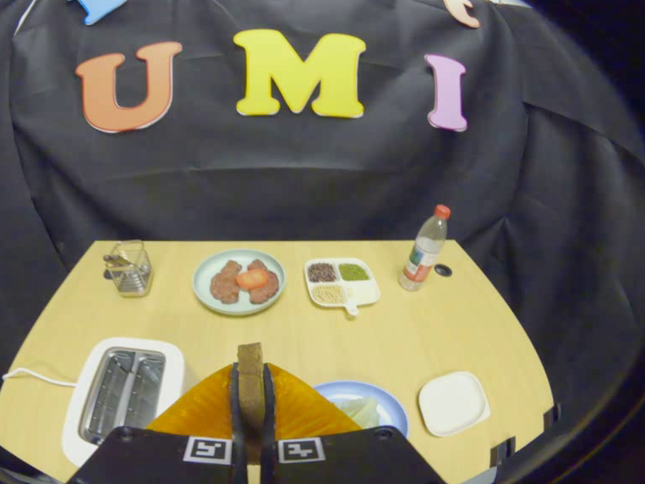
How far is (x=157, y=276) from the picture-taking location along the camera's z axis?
0.553m

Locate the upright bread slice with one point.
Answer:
[249, 376]

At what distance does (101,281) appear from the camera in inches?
19.42

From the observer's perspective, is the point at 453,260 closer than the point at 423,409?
No

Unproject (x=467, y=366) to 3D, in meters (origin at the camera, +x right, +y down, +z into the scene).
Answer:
(0.313, 0.277, 0.436)

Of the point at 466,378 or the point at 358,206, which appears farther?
the point at 358,206

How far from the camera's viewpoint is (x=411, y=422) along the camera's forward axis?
33.0 cm

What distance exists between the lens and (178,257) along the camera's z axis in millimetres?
630

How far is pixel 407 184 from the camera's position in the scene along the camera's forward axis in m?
0.876

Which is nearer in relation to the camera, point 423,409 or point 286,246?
point 423,409

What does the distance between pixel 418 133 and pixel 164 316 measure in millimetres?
908

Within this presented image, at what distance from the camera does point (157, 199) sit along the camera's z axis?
69.8 cm

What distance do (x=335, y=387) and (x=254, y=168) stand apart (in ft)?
2.148

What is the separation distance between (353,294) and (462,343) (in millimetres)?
286

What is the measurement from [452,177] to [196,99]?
2.909 ft

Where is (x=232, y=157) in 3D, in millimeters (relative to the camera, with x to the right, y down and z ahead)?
(-245, -275, 704)

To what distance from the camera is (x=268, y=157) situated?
73.2cm

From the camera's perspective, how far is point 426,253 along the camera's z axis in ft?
1.857
